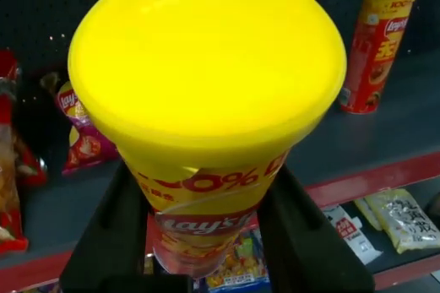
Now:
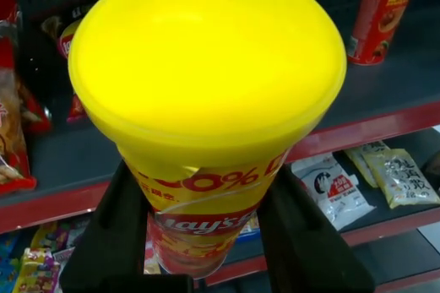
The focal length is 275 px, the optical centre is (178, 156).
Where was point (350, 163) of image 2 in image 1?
[351, 205]
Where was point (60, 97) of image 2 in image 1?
[56, 148]
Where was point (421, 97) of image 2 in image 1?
[419, 148]
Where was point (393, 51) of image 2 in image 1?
[385, 103]
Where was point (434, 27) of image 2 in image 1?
[420, 76]
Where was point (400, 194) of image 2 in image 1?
[407, 238]
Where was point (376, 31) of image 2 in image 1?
[367, 83]
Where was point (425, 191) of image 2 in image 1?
[431, 234]
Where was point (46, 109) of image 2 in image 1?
[41, 160]
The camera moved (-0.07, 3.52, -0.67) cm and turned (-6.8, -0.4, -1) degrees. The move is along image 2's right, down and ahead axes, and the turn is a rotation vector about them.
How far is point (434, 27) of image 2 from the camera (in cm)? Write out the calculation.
In image 1: (420, 76)
Lens distortion: small
Corrected for the turn = (420, 76) rotated by (6.8, 0.4, 1) degrees = (436, 43)
Parallax in y = 43 − 27 = 16 px
Pixels from centre = 43 − 156 = -113 px
Depth = (focal length × move down − pixels from centre × move ahead) ÷ parallax = (275 × 3.52 − (-113) × (-0.67)) ÷ 16 = (968 − 75.71) ÷ 16 = 892.29 ÷ 16 = 55.8 cm
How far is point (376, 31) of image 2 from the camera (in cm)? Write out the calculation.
In image 1: (367, 83)
Lens distortion: small
Corrected for the turn = (367, 83) rotated by (6.8, 0.4, 1) degrees = (379, 50)
Parallax in y = 50 − 31 = 19 px
Pixels from centre = 50 − 156 = -106 px
Depth = (focal length × move down − pixels from centre × move ahead) ÷ parallax = (275 × 3.52 − (-106) × (-0.67)) ÷ 19 = (968 − 71.02) ÷ 19 = 896.98 ÷ 19 = 47.2 cm
